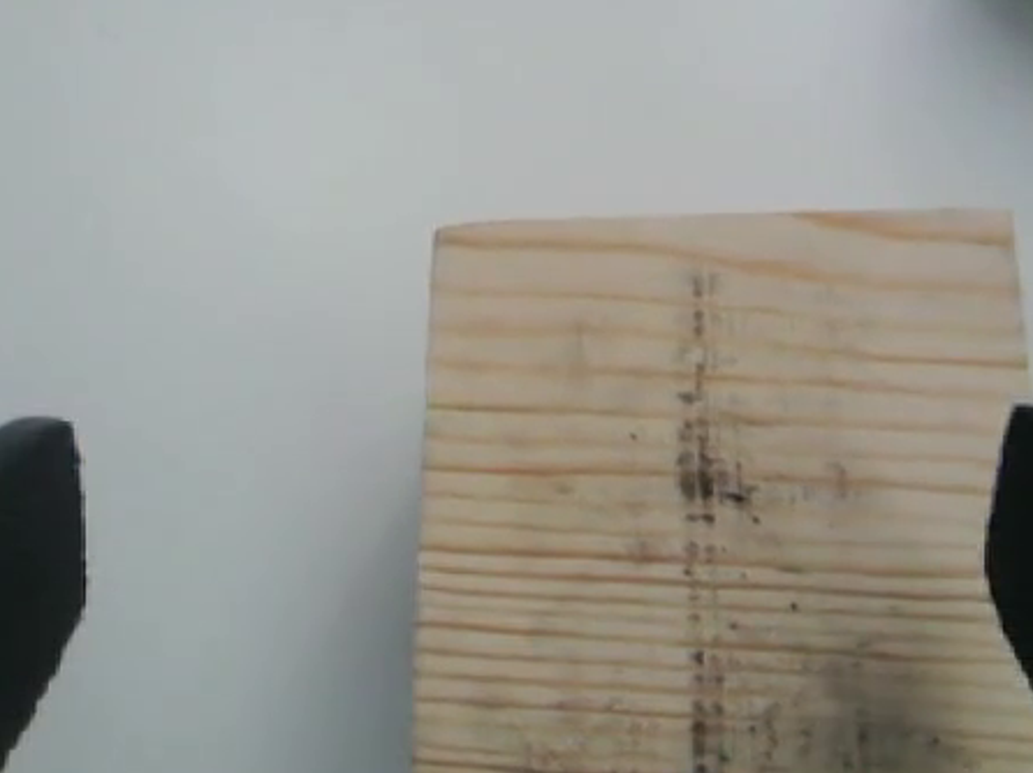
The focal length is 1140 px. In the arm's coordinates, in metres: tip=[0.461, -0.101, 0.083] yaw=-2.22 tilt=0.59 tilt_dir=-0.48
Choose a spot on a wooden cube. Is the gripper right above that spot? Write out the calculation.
Wooden cube: pixel (719, 406)
Spot straight below the gripper: (567, 529)
Offset right in the picture ≈ 0.019 m
Offset up in the picture ≈ 0.016 m
Picture right, in the arm's axes = (cos(yaw), sin(yaw)) = (cos(-2.22), sin(-2.22)) = (-0.605, -0.797)
Picture up, in the arm's axes = (-sin(yaw), cos(yaw)) = (0.797, -0.605)
Move = offset right × picture right + offset up × picture up = 0.019 × (-0.605, -0.797) + 0.016 × (0.797, -0.605) = (0.001, -0.025) m
Goal = tip + move = (0.461, -0.101) + (0.001, -0.025) = (0.462, -0.126) m
Distance to move = √(0.001² + (-0.025)²) = 0.025 m
Lined up (within 0.02 m)? 0.025 ≥ 0.02, so no
